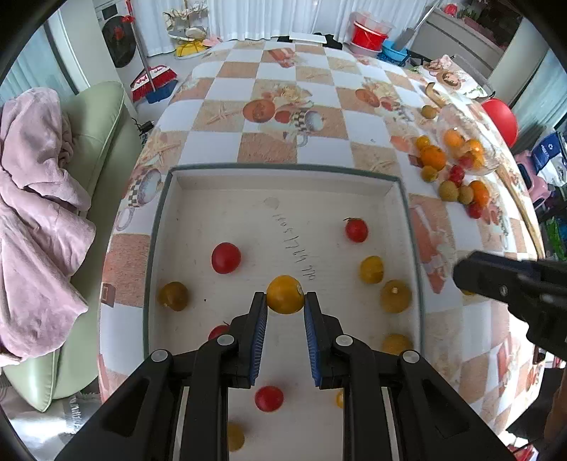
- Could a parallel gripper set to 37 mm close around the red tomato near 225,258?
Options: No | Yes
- Yes
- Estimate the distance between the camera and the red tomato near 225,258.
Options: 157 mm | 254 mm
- 157 mm
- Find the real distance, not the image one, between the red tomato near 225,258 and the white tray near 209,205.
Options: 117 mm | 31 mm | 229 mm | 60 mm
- 60 mm
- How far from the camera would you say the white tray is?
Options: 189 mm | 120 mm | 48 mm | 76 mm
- 189 mm
